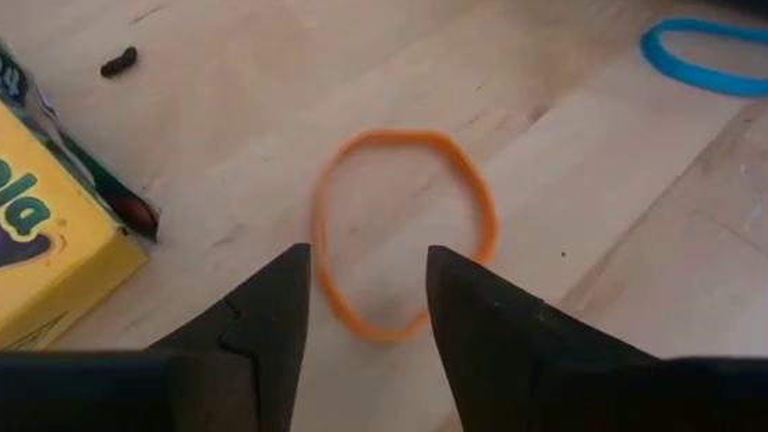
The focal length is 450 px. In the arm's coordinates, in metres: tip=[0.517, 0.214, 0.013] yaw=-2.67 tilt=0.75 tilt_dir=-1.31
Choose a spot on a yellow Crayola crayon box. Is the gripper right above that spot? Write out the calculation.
Yellow Crayola crayon box: at (14, 251)
Where the gripper would land: (360, 272)
Error right in the image ≈ -0.076 m
Error up in the image ≈ -0.003 m
Image right, in the arm's axes = (cos(yaw), sin(yaw)) = (cos(-2.67), sin(-2.67)) = (-0.891, -0.454)
Image up, in the arm's axes = (-sin(yaw), cos(yaw)) = (0.454, -0.891)
Move = error right × image right + error up × image up = -0.076 × (-0.891, -0.454) + (-0.003) × (0.454, -0.891) = (0.066, 0.037) m
Target = tip + move = (0.517, 0.214) + (0.066, 0.037) = (0.583, 0.251) m
Length of the move = √(0.066² + 0.037²) = 0.076 m
Lined up (within 0.02 m)? 0.076 ≥ 0.02, so no
